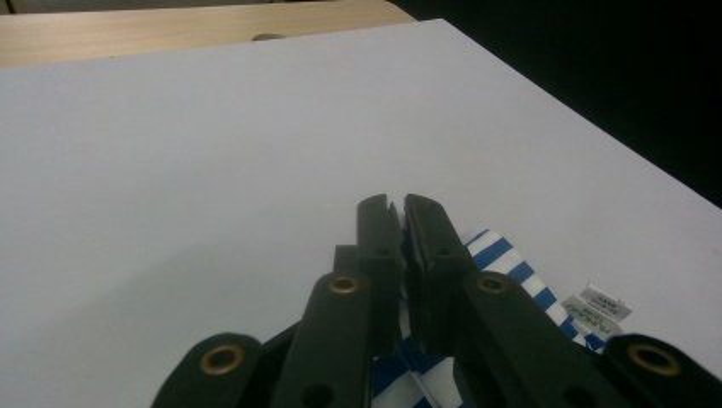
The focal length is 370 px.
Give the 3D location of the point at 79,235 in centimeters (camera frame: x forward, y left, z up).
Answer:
(16.9, 13.0, -1.5)

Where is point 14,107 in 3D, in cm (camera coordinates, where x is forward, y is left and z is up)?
(20.4, 19.3, 5.3)

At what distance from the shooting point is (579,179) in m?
0.328

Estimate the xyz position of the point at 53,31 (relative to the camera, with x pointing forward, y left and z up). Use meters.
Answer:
(0.285, 0.239, 0.134)

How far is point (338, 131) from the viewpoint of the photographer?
271 millimetres

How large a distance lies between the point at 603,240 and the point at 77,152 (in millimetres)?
353

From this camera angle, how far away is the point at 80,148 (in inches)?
7.84

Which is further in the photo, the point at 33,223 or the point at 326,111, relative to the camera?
the point at 326,111

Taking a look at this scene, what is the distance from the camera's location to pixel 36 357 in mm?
136

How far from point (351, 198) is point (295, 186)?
35mm

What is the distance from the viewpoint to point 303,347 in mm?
56

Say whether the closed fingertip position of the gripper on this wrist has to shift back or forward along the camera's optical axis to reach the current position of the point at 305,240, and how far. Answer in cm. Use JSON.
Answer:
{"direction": "forward", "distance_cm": 8.8}

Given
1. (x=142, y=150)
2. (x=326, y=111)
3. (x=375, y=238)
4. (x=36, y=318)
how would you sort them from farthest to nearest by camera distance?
(x=326, y=111)
(x=142, y=150)
(x=36, y=318)
(x=375, y=238)

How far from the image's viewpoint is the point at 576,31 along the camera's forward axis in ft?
2.238

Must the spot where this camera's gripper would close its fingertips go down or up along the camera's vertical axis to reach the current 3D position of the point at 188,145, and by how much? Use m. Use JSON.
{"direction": "up", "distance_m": 0.042}

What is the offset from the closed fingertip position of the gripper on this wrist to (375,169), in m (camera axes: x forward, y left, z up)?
(0.142, 0.000, 0.031)

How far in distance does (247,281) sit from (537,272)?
0.583 ft

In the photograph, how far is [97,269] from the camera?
0.162 meters

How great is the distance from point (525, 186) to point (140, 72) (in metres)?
0.297

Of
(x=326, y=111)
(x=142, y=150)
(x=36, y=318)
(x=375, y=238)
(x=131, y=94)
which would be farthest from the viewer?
(x=326, y=111)

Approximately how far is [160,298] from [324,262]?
0.078m

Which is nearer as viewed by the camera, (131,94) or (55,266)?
(55,266)

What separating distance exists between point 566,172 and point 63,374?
0.361 metres

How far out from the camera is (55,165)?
0.188m

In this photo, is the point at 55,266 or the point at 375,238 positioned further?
the point at 55,266

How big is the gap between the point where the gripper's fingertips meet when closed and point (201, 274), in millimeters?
107

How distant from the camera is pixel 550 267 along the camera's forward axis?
243mm
